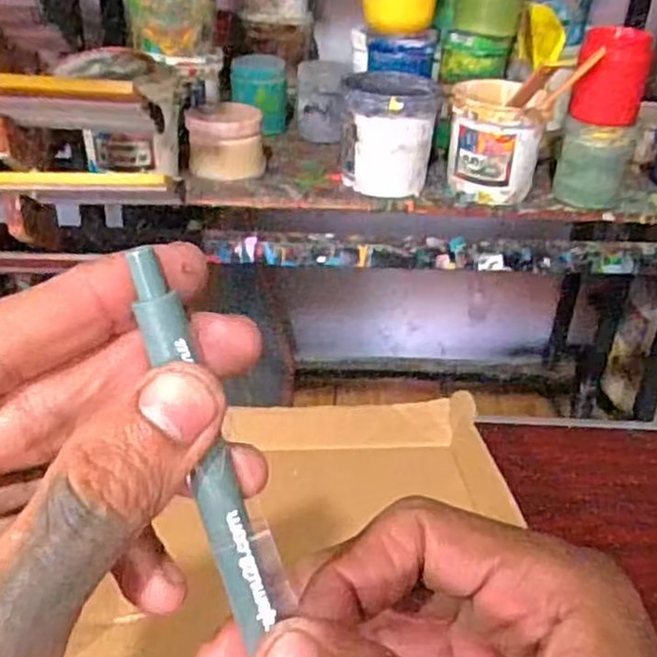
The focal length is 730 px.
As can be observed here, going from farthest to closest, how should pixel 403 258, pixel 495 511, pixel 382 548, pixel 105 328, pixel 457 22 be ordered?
1. pixel 457 22
2. pixel 403 258
3. pixel 495 511
4. pixel 382 548
5. pixel 105 328

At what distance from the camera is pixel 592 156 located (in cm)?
82.2

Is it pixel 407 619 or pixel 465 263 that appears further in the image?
pixel 465 263

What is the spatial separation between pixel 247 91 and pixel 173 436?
0.918 m

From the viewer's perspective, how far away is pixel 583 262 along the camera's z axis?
2.645 ft

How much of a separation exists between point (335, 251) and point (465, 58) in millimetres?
343

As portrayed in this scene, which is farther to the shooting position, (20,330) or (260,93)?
(260,93)

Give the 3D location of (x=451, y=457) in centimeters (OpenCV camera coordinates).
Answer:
(10.3, 10.7, 61.1)

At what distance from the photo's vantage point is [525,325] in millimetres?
1602

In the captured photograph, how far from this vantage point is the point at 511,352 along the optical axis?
163.5 centimetres

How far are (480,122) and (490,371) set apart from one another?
919 mm

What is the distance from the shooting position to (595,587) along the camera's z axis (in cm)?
16.4

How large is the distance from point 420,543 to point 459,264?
64.9 centimetres

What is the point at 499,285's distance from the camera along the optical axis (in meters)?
1.574

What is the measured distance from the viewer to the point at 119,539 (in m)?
0.141

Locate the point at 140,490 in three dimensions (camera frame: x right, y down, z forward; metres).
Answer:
(-0.036, 0.031, 0.144)

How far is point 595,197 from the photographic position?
848 millimetres

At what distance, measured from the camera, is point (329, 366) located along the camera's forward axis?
1659 mm

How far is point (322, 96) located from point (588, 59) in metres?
0.356

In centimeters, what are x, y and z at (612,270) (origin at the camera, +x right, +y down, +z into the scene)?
(31.6, -6.5, 79.8)

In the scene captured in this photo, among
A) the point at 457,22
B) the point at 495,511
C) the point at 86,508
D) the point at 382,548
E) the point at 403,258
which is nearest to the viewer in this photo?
the point at 86,508

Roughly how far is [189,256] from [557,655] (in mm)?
119

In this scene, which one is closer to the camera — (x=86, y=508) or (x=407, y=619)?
(x=86, y=508)
